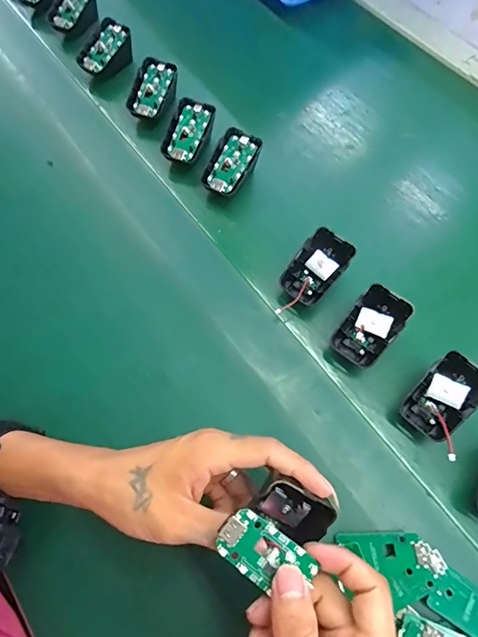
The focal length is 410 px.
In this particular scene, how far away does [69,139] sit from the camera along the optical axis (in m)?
0.468

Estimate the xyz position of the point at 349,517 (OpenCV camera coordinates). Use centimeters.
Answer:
(8.6, 15.5, 31.8)

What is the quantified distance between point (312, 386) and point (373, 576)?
0.156 metres

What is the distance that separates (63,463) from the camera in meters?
0.260

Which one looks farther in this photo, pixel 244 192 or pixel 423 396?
pixel 244 192

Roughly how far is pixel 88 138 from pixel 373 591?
1.635 feet

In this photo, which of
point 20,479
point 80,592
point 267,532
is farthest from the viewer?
point 80,592

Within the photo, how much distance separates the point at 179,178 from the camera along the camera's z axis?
0.470m

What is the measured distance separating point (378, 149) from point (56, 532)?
508mm

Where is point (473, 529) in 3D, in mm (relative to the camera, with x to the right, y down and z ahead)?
(186, 168, 330)

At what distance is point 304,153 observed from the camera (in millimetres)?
490

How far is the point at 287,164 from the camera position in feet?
1.593

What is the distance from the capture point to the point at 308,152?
49.1 centimetres

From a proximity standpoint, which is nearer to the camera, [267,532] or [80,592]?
[267,532]

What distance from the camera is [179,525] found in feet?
0.774

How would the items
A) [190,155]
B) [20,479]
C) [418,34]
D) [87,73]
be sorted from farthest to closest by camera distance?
[418,34]
[87,73]
[190,155]
[20,479]

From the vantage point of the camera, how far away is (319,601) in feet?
0.770

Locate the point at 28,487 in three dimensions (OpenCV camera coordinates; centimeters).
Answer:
(-14.0, 11.2, 26.3)

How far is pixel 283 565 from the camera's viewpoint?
0.231 m

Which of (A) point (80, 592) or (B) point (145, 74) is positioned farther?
(B) point (145, 74)

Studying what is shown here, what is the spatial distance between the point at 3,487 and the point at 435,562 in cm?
30.7

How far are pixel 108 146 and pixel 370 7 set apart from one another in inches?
17.10

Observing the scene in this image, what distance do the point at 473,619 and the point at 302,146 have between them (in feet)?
1.537
